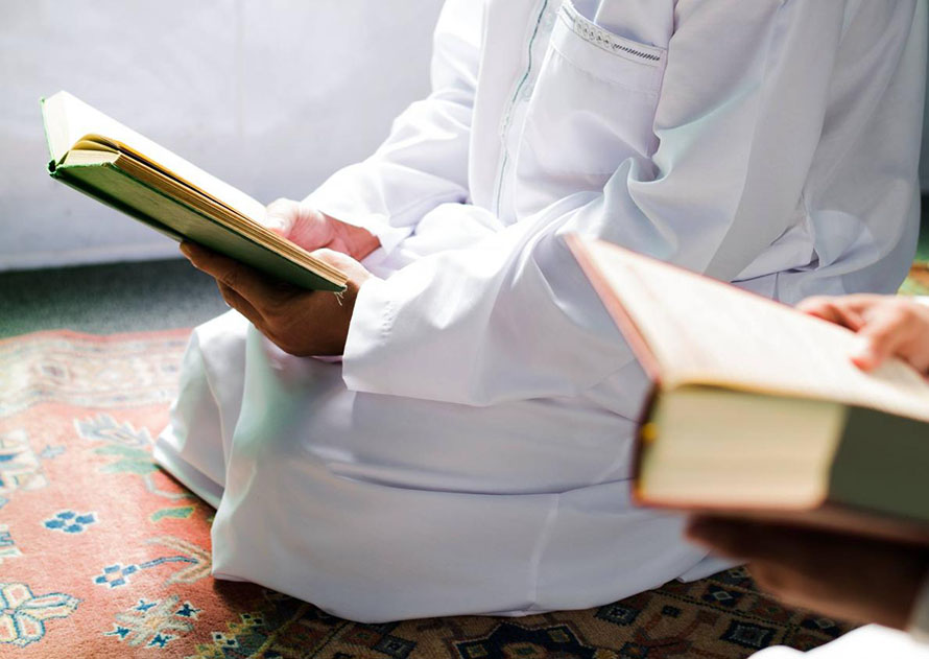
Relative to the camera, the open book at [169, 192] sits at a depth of 106.9 cm.
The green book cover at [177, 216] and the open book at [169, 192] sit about 5.8 cm from each other.
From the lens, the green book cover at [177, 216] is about 112.6 cm away.
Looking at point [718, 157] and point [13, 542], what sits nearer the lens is point [718, 157].
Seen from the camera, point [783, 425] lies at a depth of 70.9 cm.
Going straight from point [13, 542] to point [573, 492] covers 50.4 cm.
